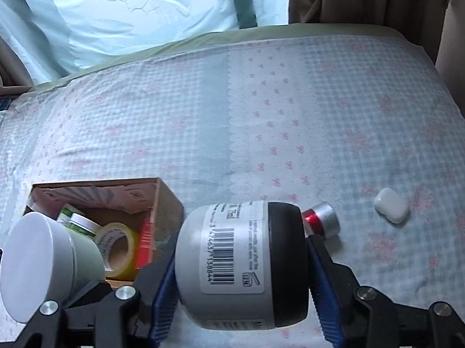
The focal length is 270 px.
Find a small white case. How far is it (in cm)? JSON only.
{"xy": [390, 205], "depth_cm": 37.9}
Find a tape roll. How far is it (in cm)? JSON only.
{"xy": [118, 246], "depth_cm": 43.9}
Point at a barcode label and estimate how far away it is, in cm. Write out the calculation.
Pixel: (239, 263)
Opposite edges: (200, 248), (267, 247)
Apparent span = √((267 - 200)² + (248 - 247)²) = 67 px
True span ≈ 2.3 cm
Depth = focal length · true span / apparent span = 270 · 2.3 / 67 = 9.3 cm
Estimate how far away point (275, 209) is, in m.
0.102
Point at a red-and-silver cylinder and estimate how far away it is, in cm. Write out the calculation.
Pixel: (321, 219)
Opposite edges: (315, 205), (326, 240)
Apparent span = √((326 - 315)² + (240 - 205)²) = 37 px
True span ≈ 5.2 cm
Depth = focal length · true span / apparent span = 270 · 5.2 / 37 = 37.9 cm
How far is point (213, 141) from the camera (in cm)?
51.5
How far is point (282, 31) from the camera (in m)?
0.666
